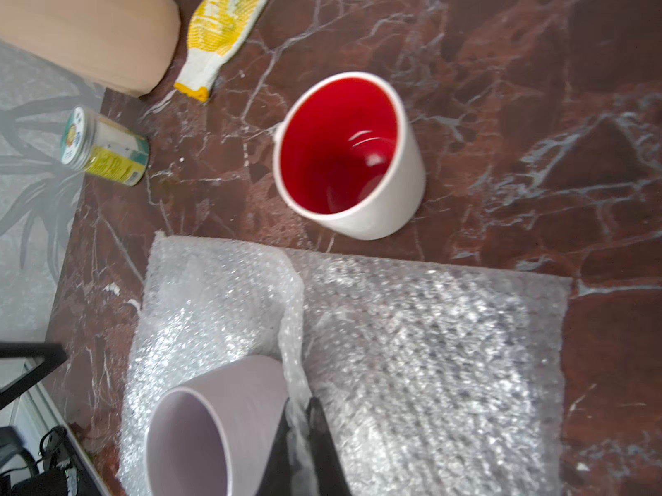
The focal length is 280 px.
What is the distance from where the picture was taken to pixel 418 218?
222 mm

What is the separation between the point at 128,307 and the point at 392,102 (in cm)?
42.8

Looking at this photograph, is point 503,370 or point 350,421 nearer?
point 503,370

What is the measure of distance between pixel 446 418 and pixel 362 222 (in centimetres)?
13.6

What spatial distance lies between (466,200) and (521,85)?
0.078 meters

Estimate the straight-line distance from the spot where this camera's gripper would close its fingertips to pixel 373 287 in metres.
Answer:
0.143

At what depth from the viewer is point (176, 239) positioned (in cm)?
34.7

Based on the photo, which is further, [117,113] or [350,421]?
[117,113]

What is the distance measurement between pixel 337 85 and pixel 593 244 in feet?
0.569

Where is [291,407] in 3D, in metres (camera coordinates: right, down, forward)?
(-0.013, 0.047, 0.086)

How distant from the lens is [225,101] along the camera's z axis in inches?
13.34

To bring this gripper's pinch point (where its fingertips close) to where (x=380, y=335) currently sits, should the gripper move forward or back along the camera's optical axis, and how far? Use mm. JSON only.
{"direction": "forward", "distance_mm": 128}

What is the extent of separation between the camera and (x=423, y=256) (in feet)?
0.710

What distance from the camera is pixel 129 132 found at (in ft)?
1.262

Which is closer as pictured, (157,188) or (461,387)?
(461,387)

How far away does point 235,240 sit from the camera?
0.301 m

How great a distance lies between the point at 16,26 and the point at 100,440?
505 millimetres

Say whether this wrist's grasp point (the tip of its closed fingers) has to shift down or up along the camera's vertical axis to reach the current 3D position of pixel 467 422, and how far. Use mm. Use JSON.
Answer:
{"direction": "down", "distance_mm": 55}

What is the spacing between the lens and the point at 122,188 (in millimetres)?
429

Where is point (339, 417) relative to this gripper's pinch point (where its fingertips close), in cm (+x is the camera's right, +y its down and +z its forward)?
(1.6, 7.7, 13.2)

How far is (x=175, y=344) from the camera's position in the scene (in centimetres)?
31.9

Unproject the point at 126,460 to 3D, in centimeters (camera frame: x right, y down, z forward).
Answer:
(-27.0, 26.2, 33.6)

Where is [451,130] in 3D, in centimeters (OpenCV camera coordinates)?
(8.8, -8.2, 22.0)

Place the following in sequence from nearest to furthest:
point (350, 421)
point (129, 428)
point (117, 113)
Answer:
point (350, 421) → point (129, 428) → point (117, 113)

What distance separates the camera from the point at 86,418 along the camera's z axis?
15.47 inches

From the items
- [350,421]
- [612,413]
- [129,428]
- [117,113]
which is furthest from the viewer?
[117,113]

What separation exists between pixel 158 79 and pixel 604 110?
51.1 cm
